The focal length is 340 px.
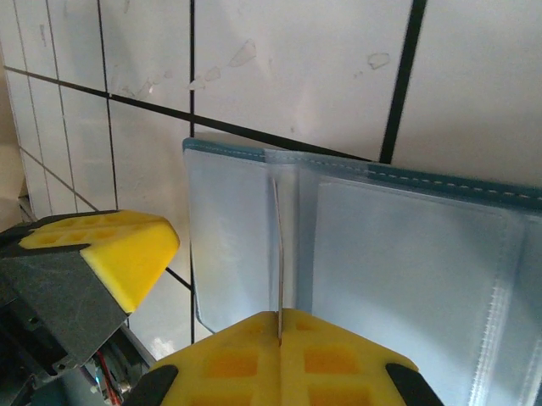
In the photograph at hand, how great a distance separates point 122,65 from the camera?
0.20 meters

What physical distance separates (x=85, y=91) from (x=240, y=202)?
189 mm

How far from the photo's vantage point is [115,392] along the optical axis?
0.33 m

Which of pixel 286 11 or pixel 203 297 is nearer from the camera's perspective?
pixel 286 11

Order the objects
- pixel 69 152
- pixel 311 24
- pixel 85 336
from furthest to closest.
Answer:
pixel 69 152, pixel 85 336, pixel 311 24

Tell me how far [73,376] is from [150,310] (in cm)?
38.3

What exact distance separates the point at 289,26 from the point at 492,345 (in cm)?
11.0

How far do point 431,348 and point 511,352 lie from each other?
20 millimetres

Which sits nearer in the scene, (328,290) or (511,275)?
(511,275)

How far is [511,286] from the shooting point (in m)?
0.08

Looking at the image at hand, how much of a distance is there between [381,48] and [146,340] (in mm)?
272

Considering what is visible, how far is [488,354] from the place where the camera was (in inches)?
3.25

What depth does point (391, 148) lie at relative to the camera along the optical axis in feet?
0.32

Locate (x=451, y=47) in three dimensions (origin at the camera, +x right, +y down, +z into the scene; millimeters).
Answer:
(44, -38, 81)

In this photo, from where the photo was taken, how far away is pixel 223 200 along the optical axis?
14.2cm

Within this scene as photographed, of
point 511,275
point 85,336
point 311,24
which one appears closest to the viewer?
point 511,275

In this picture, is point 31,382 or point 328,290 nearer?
point 328,290

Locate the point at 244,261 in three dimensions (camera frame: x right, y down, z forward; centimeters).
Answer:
(-1.1, 2.5, 14.2)

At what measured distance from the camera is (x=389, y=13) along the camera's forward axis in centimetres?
8.9

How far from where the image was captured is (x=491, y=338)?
0.266 feet

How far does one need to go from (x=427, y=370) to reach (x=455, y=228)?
44 millimetres

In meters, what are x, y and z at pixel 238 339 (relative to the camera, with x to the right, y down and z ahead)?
(-0.007, 0.030, 0.073)

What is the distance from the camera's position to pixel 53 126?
1.061ft
